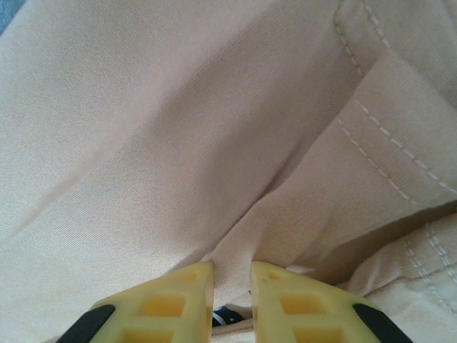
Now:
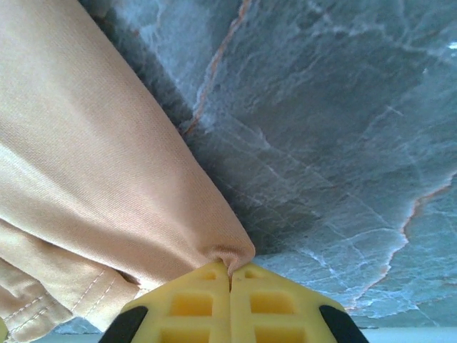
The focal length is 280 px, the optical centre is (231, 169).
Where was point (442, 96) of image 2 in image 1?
out of view
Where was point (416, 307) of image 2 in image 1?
out of view
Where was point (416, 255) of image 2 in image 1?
out of view
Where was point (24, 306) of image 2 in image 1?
out of view
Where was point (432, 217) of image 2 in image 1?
out of view
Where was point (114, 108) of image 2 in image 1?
out of view
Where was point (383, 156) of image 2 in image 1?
out of view
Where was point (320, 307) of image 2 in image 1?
on the gripper
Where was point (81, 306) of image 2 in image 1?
out of view
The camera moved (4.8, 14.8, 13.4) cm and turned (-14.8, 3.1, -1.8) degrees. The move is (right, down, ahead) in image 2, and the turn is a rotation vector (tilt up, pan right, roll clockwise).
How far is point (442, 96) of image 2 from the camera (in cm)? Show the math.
Match in image 1: out of view, so can't triangulate
Depth: about 5.4 cm
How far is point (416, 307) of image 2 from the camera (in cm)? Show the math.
Match in image 1: out of view, so can't triangulate
Depth: about 10.1 cm
